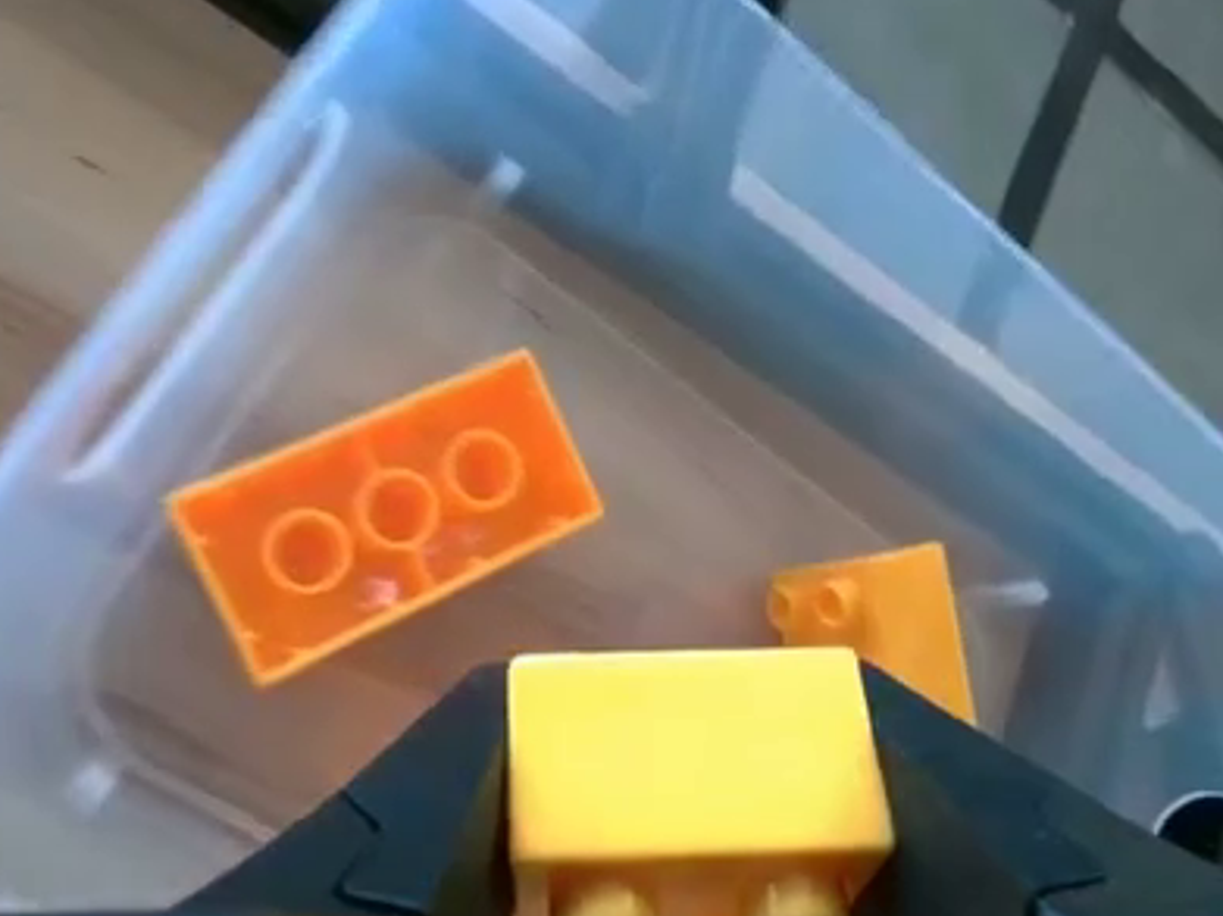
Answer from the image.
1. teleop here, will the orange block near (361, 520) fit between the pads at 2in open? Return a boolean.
True
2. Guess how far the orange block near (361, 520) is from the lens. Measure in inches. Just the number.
6.5
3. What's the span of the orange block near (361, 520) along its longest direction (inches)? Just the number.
2.5
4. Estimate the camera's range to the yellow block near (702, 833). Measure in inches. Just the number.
3.4
